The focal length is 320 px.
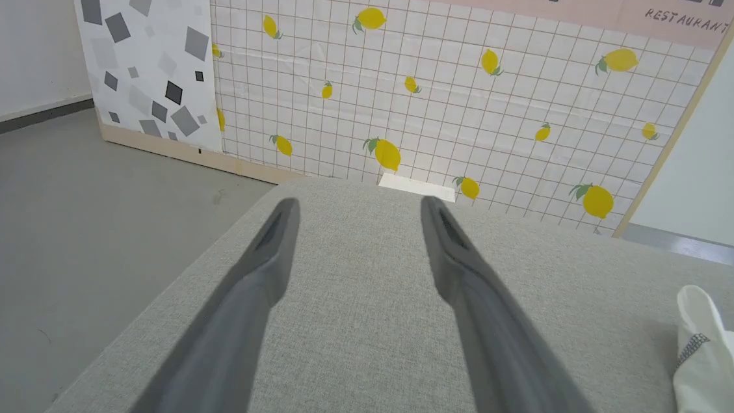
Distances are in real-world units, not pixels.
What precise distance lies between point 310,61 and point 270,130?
26.4cm

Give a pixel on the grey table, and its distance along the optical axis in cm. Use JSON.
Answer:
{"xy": [355, 353], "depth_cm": 24.3}

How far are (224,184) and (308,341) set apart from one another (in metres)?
0.982

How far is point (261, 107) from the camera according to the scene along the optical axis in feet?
3.218

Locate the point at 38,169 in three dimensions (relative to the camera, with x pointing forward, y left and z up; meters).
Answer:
(1.001, 1.145, 0.125)

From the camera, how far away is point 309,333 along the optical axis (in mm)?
252

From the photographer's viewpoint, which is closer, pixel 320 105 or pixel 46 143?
pixel 320 105

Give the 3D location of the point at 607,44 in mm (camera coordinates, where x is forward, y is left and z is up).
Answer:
(719, -550, 370)

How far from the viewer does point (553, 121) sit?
827mm

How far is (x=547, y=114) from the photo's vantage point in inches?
32.30

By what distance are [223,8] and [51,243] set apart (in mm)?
783

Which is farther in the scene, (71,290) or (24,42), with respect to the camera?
(24,42)

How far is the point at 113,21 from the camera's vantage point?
92.3 centimetres

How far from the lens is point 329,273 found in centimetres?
30.8

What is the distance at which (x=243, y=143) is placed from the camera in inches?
41.85

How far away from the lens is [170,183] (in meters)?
1.057

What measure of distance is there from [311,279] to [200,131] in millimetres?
999

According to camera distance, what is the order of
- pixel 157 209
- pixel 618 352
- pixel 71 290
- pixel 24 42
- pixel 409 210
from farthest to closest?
pixel 24 42 → pixel 157 209 → pixel 71 290 → pixel 409 210 → pixel 618 352

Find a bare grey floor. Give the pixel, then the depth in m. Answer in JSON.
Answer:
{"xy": [30, 236], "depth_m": 0.762}

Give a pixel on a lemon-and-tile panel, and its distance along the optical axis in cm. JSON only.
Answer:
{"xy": [453, 93], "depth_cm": 84.2}
